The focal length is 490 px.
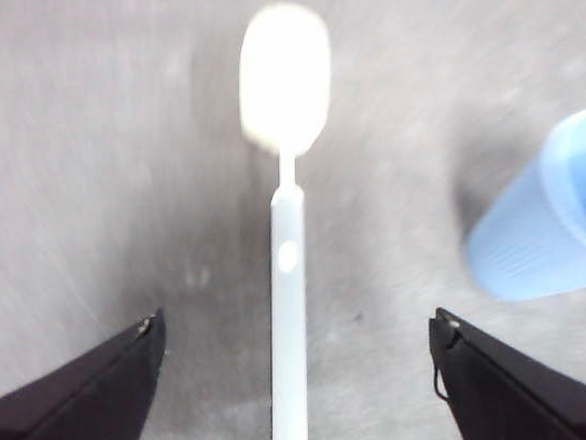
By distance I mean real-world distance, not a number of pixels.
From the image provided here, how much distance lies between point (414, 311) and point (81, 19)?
29.7 cm

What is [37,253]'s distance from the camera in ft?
0.91

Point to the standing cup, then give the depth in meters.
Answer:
[566, 212], 0.215 meters

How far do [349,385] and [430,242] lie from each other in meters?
0.11

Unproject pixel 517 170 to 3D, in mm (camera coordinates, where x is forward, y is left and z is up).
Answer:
(353, -162, 35)

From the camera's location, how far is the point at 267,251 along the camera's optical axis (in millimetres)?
299

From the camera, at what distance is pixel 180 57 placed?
345 mm

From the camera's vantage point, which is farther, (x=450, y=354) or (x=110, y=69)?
(x=110, y=69)

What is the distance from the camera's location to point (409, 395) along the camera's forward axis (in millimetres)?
278

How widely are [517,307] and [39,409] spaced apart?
0.29 m

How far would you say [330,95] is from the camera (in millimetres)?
354

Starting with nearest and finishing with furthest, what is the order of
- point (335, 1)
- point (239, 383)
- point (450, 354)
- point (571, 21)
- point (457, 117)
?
point (450, 354), point (239, 383), point (457, 117), point (335, 1), point (571, 21)

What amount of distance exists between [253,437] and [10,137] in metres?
0.23

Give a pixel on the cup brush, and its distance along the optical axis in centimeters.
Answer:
[288,292], 29.0 centimeters

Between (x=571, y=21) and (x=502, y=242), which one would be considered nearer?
(x=502, y=242)

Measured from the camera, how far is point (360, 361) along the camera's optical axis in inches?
11.04

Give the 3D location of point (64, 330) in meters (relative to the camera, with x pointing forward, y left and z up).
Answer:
(0.264, 0.122, -0.059)

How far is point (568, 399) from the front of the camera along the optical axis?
3.30 inches

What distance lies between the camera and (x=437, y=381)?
28.4 cm
